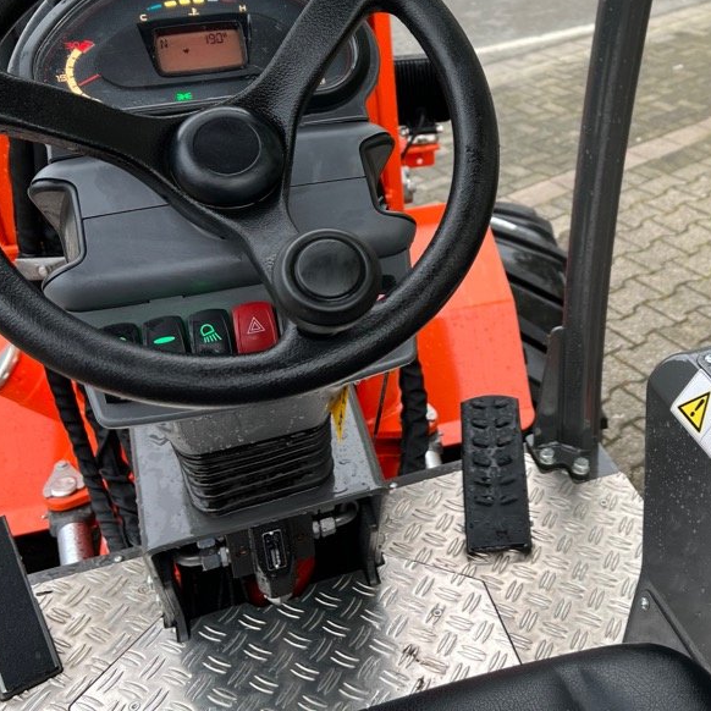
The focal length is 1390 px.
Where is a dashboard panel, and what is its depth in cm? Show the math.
Position in the image: (181, 33)
Edge pixels: (20, 42), (365, 33)
Apparent size = sqrt((365 - 20)**2 + (42 - 33)**2) = 345 px
Real size ~ 23.9 cm
Distance from the camera = focal length * real size / apparent size = 1390 * 23.9 / 345 = 96.3 cm
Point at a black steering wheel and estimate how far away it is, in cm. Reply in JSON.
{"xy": [198, 152], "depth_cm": 86.2}
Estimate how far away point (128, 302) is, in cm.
90.5
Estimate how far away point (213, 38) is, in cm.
97.2
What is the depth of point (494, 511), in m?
1.20
